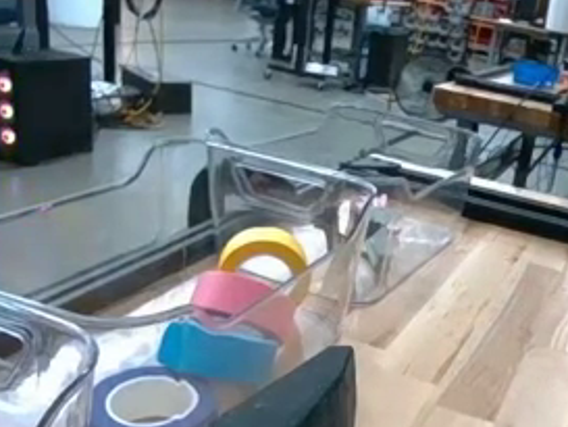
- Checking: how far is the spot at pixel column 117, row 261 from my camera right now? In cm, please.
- 53.6 cm
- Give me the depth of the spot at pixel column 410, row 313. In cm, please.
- 51.9 cm
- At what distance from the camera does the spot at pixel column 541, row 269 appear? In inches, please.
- 24.6 in
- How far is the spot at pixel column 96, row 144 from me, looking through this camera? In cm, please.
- 412.6 cm
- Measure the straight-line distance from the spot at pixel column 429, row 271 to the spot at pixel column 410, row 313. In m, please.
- 0.095 m
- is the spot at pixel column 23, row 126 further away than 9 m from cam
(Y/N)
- N
